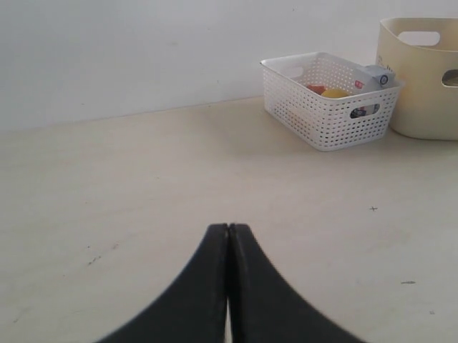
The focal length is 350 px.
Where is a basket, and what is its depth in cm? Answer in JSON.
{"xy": [320, 119], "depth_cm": 51.3}
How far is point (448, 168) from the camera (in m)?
0.495
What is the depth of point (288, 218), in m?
0.412
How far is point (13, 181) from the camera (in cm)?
49.2
